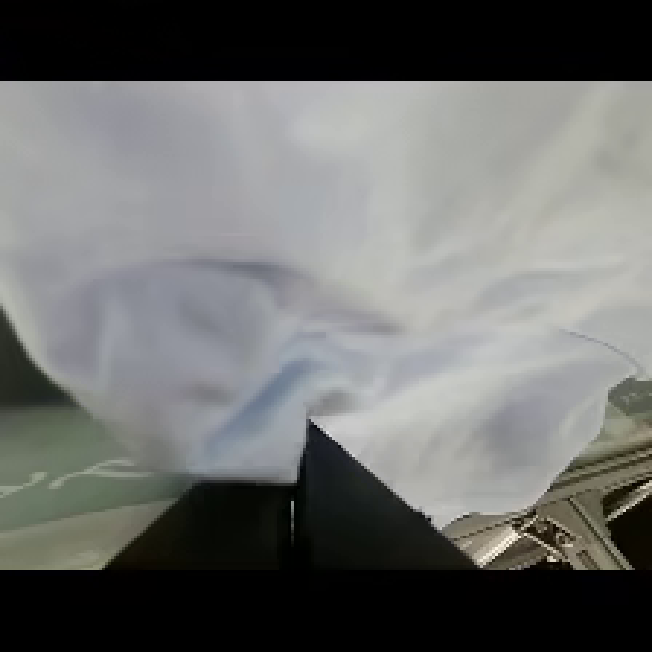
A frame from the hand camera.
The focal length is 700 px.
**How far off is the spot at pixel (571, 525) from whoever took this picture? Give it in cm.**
Approximately 41.6 centimetres

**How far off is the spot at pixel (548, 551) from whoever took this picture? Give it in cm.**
Approximately 42.4 centimetres

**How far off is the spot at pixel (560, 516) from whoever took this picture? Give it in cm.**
Approximately 41.6 centimetres

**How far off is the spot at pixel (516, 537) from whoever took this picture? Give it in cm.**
Approximately 41.3 centimetres

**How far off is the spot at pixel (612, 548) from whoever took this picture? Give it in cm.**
Approximately 41.9 centimetres

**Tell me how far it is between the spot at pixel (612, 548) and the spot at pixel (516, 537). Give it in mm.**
Approximately 60 millimetres

